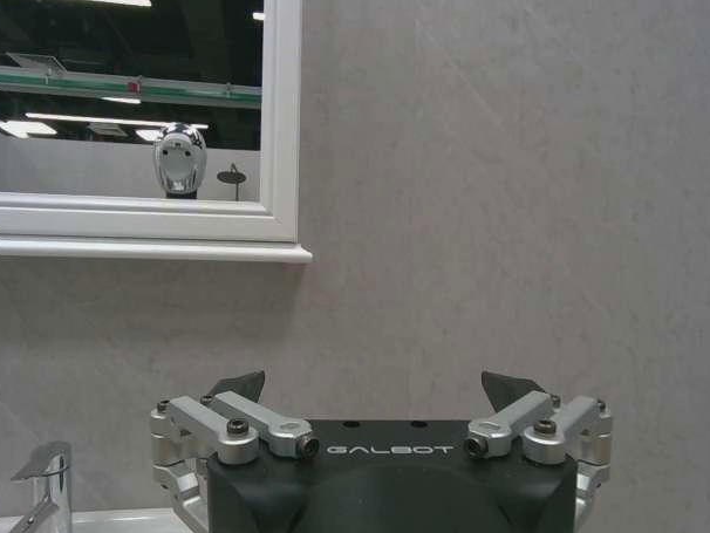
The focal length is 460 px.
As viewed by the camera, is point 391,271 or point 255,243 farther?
point 391,271

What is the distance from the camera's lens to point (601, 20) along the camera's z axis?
2.373ft

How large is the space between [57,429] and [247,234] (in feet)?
1.310

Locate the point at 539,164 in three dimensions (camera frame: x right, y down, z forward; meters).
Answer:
(0.287, -0.159, 0.715)

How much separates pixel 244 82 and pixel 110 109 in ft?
0.555

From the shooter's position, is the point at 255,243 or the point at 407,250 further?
the point at 407,250

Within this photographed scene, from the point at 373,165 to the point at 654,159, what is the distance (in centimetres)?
46.5

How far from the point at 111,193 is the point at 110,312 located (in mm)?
169

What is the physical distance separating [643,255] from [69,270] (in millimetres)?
872

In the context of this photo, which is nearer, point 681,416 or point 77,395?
point 77,395

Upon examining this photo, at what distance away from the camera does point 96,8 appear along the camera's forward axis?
55.7 centimetres

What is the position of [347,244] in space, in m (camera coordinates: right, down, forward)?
(-0.011, -0.033, 0.675)

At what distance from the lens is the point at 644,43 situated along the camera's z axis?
735 mm

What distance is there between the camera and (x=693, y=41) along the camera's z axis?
2.454ft

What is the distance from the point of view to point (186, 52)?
0.576 m

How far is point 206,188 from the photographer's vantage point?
58.6cm

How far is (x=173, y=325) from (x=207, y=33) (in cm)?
38.9

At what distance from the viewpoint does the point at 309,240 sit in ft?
2.191

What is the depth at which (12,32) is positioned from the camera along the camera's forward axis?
54.5cm

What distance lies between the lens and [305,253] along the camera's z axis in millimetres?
549

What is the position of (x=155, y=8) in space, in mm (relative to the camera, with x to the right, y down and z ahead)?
(-247, -320, 567)
